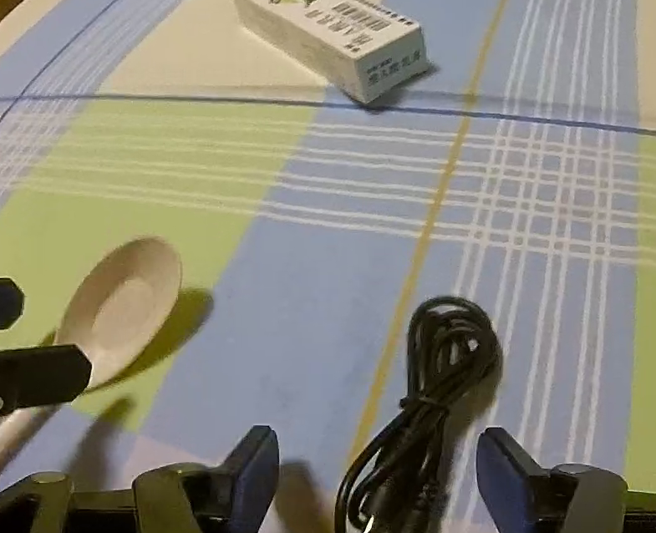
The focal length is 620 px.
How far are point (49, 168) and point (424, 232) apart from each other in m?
0.206

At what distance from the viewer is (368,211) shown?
0.239 m

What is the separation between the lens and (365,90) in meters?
0.275

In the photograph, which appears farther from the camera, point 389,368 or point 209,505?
point 389,368

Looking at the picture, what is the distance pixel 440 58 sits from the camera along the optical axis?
296 mm

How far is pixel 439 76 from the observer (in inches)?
11.31

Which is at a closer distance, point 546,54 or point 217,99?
point 546,54

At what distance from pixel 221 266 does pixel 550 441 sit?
135 mm

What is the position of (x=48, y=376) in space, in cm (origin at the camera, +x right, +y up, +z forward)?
(-8.2, -3.1, 16.8)

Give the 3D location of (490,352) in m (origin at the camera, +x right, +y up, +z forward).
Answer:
(0.049, -0.026, 0.183)

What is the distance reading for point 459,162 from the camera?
0.248 m

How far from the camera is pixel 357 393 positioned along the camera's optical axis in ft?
0.622

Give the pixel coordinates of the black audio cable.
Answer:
(428, 407)

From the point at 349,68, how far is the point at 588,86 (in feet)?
0.362

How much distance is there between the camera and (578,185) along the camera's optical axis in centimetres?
22.7

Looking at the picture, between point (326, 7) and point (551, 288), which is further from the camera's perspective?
point (326, 7)

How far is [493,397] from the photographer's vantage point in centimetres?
17.9

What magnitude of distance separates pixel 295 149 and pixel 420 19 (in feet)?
0.384
